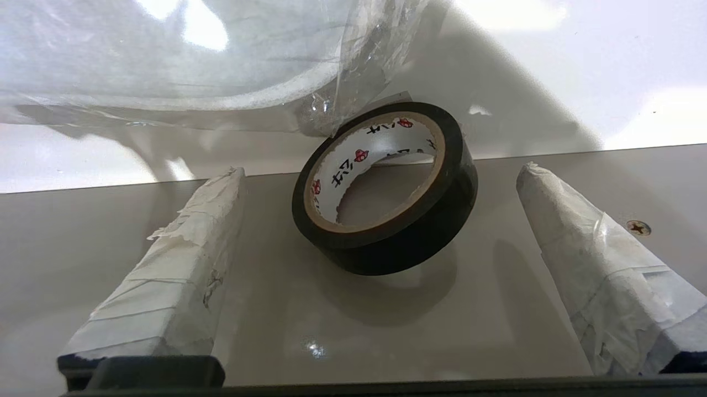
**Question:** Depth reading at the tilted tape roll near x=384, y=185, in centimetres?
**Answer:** around 17.0 centimetres

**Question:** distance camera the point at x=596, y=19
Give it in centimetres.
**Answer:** around 13.0 centimetres

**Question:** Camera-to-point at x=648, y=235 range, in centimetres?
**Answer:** around 14.0 centimetres

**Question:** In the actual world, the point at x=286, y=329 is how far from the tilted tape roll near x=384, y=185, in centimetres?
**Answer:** around 7.8 centimetres

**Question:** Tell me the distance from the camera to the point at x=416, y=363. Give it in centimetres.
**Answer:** around 11.9 centimetres

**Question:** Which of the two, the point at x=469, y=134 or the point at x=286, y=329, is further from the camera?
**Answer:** the point at x=469, y=134

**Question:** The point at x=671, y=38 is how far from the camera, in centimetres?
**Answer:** around 13.5 centimetres

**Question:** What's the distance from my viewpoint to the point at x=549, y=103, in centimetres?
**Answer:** around 15.6 centimetres

